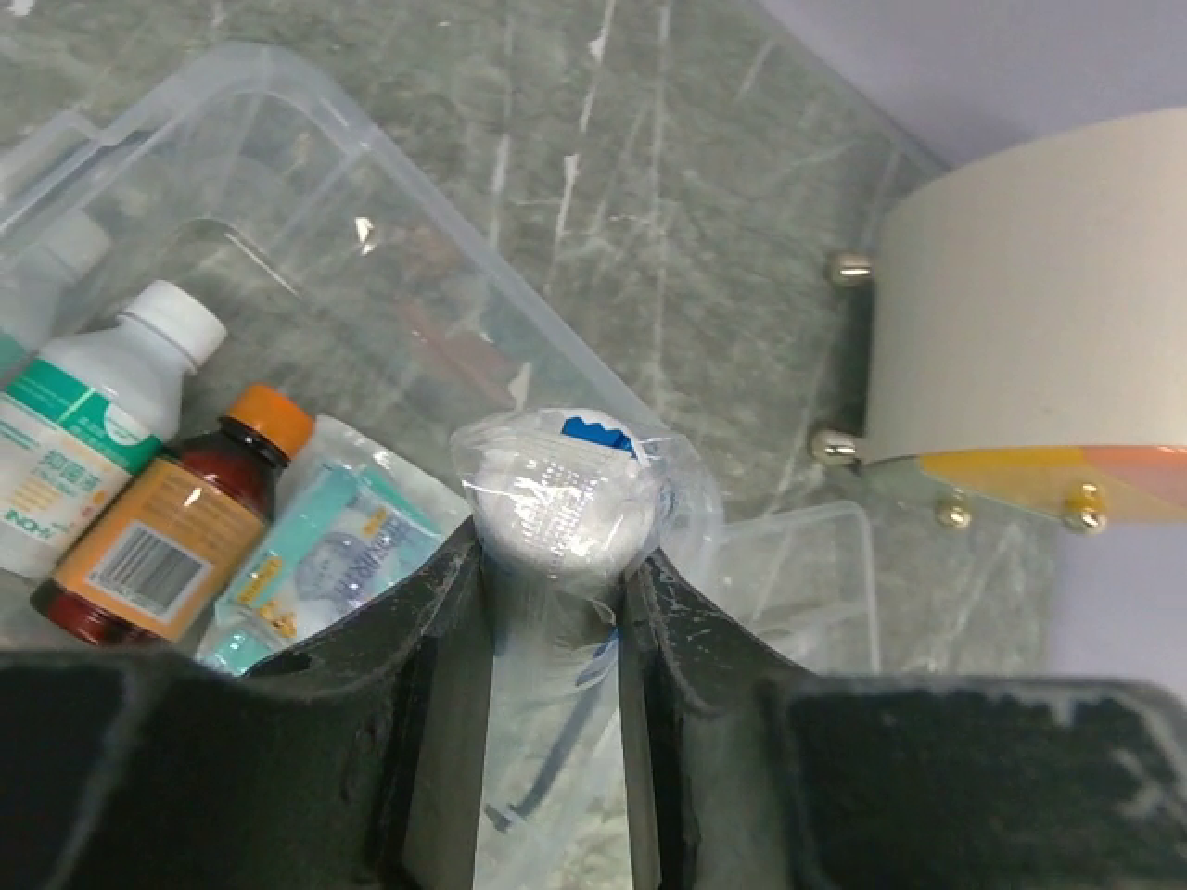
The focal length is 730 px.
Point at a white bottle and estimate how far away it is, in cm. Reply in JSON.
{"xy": [93, 406], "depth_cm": 22.0}
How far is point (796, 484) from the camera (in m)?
0.477
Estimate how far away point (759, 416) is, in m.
0.459
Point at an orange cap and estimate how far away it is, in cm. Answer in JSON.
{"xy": [262, 408], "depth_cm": 25.9}
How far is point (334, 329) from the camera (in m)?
0.309
